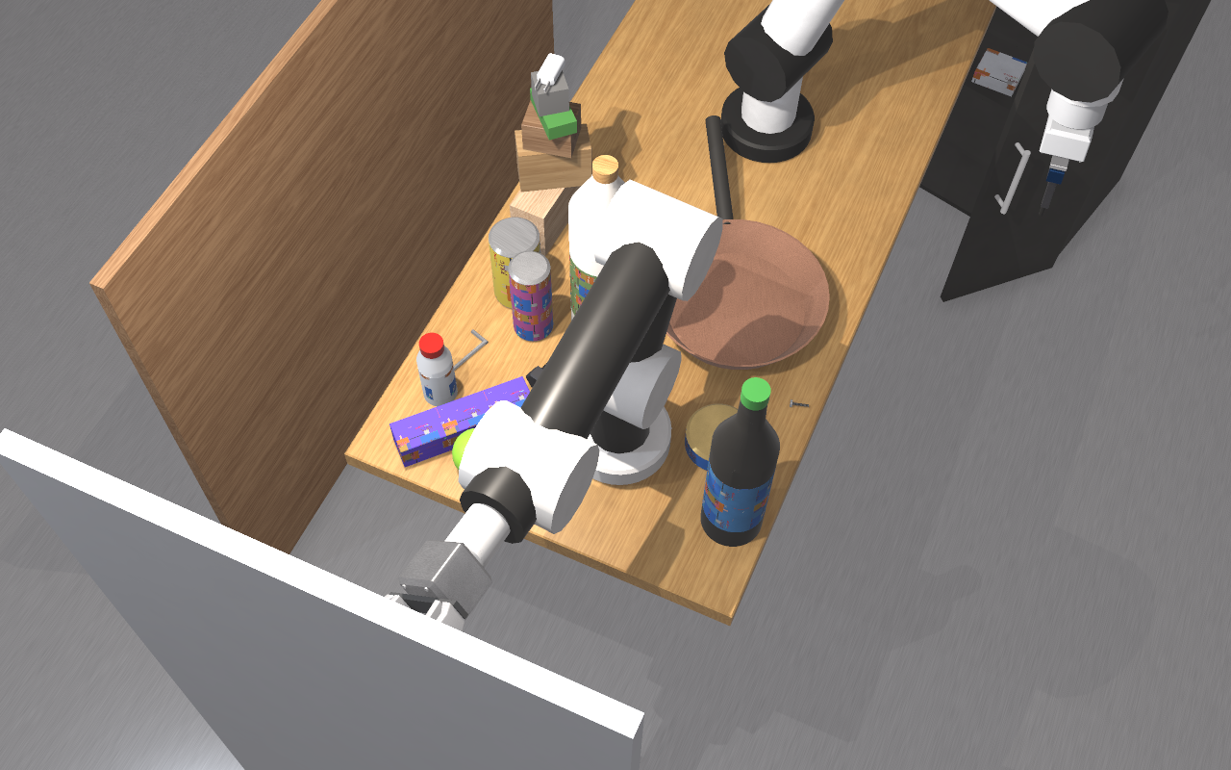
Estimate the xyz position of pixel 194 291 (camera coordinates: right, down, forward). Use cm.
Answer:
(-55.2, -12.3, 174.3)

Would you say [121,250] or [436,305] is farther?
[436,305]

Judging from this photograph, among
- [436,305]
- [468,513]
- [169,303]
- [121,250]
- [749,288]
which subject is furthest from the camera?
[436,305]

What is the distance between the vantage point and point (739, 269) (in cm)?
182.6

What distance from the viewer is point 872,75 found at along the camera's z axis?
2028 mm

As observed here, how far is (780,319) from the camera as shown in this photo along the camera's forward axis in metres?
1.783

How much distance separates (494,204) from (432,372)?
1098mm

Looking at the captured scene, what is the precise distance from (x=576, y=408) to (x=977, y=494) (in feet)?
4.312

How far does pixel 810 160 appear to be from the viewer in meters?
1.937

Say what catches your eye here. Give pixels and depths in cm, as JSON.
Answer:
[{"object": "block", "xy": [554, 166], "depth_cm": 176.0}, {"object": "hex key", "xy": [474, 350], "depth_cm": 174.9}]

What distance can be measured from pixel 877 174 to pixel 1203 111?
1408mm

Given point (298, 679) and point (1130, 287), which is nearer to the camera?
point (298, 679)

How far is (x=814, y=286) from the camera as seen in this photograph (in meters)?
1.784

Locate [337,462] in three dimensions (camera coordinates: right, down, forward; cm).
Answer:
(-50.4, 14.0, 240.4)

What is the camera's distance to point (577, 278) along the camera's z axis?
1.657 metres

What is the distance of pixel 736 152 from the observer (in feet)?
6.354

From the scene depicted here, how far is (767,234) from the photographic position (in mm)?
1819

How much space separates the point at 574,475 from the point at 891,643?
115.7 cm
